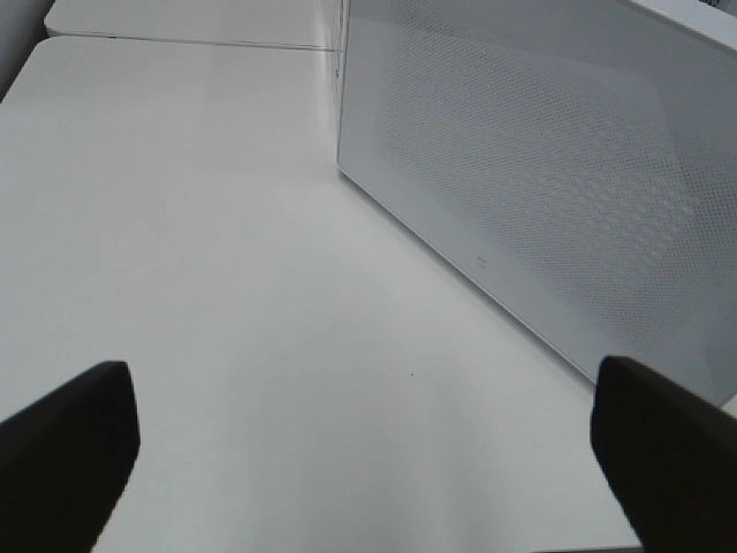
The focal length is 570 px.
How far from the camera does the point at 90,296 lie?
1.419 feet

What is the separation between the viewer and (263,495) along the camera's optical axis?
34.3cm

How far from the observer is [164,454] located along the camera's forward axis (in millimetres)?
356

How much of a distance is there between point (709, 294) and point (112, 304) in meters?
0.39

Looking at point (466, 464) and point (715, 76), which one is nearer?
point (715, 76)

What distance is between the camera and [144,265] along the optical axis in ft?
1.50

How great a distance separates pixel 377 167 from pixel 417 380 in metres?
0.19

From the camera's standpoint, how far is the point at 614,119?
30.3 cm

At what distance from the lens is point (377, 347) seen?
0.42m

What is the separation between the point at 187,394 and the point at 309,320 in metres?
0.10

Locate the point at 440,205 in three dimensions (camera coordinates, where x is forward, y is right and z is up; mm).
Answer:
(449, 59, 36)

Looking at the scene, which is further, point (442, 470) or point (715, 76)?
point (442, 470)

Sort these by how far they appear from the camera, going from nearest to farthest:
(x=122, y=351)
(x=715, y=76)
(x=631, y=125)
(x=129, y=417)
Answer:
1. (x=129, y=417)
2. (x=715, y=76)
3. (x=631, y=125)
4. (x=122, y=351)

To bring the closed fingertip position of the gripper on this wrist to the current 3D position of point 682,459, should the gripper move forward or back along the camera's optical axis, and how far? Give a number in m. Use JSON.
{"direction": "back", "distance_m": 0.028}

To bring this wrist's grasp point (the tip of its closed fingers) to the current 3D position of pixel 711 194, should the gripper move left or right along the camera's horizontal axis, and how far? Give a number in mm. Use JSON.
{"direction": "right", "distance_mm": 168}

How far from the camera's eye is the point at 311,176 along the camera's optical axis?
1.779 feet

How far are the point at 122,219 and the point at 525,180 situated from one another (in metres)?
0.33

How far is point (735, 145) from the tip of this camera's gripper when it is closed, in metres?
0.23

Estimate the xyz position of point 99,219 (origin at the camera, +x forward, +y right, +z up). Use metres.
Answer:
(0.487, -0.227, 0.027)

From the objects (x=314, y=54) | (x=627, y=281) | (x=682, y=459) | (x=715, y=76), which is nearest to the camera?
(x=682, y=459)

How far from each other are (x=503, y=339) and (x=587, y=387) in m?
0.07

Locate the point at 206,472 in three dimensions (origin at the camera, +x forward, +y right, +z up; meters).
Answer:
(0.350, -0.098, -0.135)

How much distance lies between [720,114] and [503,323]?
22.3cm

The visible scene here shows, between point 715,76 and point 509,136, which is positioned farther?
point 509,136

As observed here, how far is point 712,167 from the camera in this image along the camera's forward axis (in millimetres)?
273

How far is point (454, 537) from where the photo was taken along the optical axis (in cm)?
33.4

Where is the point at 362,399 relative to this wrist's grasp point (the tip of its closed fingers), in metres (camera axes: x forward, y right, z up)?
(0.269, -0.003, -0.070)
